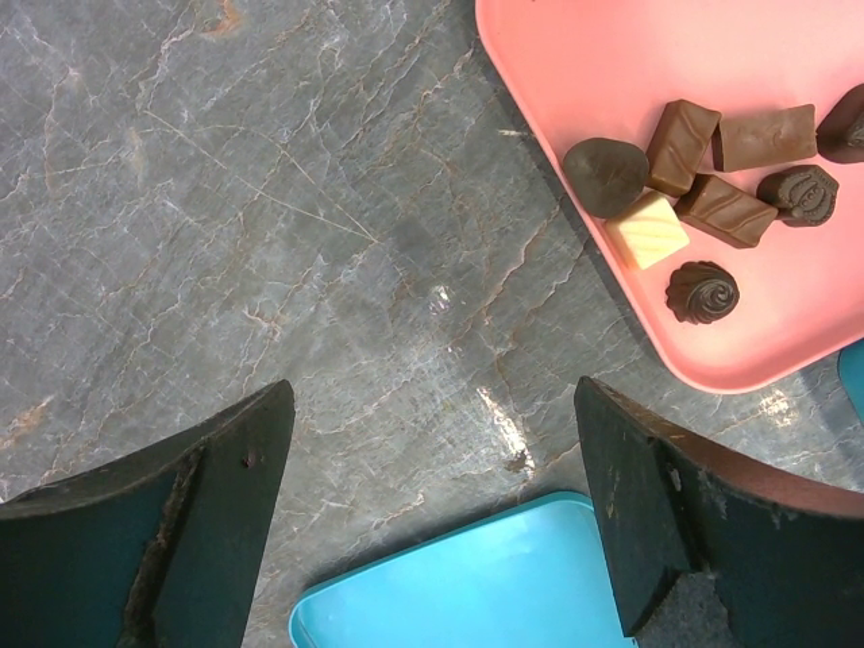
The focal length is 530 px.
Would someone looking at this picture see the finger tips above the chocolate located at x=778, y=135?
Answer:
no
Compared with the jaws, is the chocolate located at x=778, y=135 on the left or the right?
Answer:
right
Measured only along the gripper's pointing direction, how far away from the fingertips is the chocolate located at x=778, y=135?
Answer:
approximately 11.0 cm
